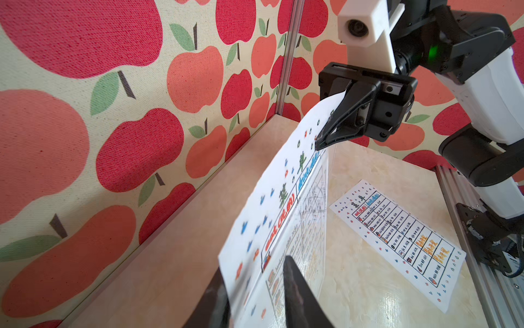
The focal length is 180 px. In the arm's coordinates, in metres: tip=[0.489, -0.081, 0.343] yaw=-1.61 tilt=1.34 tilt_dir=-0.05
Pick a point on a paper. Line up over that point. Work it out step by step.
Paper: pixel (283, 185)
Where the gripper would land: (258, 264)
Gap right in the picture ≈ 0.014 m
Gap up in the picture ≈ 0.036 m
Picture right, in the arm's axes = (cos(yaw), sin(yaw)) = (cos(-1.61), sin(-1.61)) = (-0.039, -0.999)
Picture up, in the arm's axes = (-sin(yaw), cos(yaw)) = (0.999, -0.039)
Move = gap right × picture right + gap up × picture up = 0.014 × (-0.039, -0.999) + 0.036 × (0.999, -0.039) = (0.035, -0.015) m
Goal = tip + move = (0.489, -0.081) + (0.035, -0.015) = (0.524, -0.096) m
Distance to move = √(0.035² + (-0.015)²) = 0.038 m
Lined up to begin with (within 0.02 m)? 0.038 ≥ 0.02, so no
